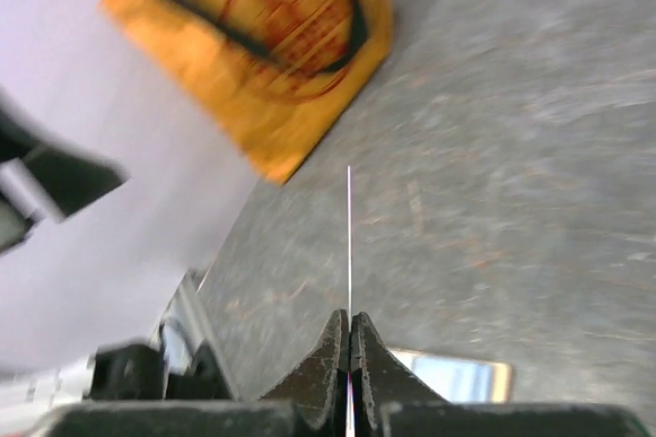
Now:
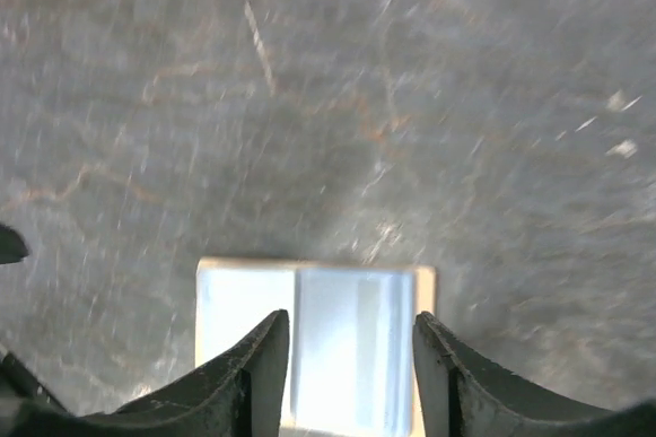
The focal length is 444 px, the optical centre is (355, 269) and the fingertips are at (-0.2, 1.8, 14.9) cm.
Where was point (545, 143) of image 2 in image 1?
[605, 272]
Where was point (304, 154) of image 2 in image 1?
[432, 276]
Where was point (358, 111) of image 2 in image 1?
[469, 247]
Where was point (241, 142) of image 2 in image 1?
[395, 267]
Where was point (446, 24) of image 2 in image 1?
[537, 187]
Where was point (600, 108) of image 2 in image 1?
[651, 243]
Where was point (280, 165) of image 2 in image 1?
[416, 283]
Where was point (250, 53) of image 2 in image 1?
[407, 210]
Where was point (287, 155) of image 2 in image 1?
[421, 276]
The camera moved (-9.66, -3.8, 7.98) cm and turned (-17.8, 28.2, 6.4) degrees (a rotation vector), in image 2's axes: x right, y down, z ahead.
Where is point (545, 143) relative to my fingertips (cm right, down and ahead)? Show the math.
Same point in image 1: (605, 272)
Lens distortion: small
With the camera's turn undone = (605, 272) rotated by (17.8, -28.2, -6.4) degrees = (360, 122)
Parallax in x = 360 - 545 = -185 px
Pixels from centre = 360 - 355 = 5 px
Depth = (focal length * move right - pixels from centre * move ahead) / parallax = (444 * (-9.66) - 5 * 7.98) / (-185) = (-4289.04 - 39.9) / (-185) = -4328.94 / (-185) = 23.4 cm
Right of the camera = (x - centre x) * depth / focal length = (545 - 355) * 23.4 / 444 = 10.0 cm
Down from the camera = (y - centre y) * depth / focal length = (143 - 269) * 23.4 / 444 = -6.6 cm
From the fingertips = (right, down, depth) - fingertips = (10.0, -6.6, 23.4) - (-0.2, 1.8, 14.9) = (10.2, -8.4, 8.5) cm
Would the fingertips close on that exact spot? no
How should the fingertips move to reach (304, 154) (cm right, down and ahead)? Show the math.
Same point in image 1: (432, 276)
Lens distortion: small
With the camera's turn undone = (432, 276) rotated by (17.8, -28.2, -6.4) degrees = (196, 132)
Parallax in x = 196 - 304 = -108 px
Pixels from centre = 196 - 355 = -159 px
Depth = (focal length * move right - pixels from centre * move ahead) / parallax = (444 * (-9.66) - (-159) * 7.98) / (-108) = (-4289.04 - (-1268.82)) / (-108) = -3020.22 / (-108) = 28.0 cm
Right of the camera = (x - centre x) * depth / focal length = (304 - 355) * 28.0 / 444 = -3.2 cm
Down from the camera = (y - centre y) * depth / focal length = (154 - 269) * 28.0 / 444 = -7.3 cm
From the fingertips = (right, down, depth) - fingertips = (-3.2, -7.3, 28.0) - (-0.2, 1.8, 14.9) = (-3.0, -9.1, 13.1) cm
Would the fingertips close on that exact spot? no
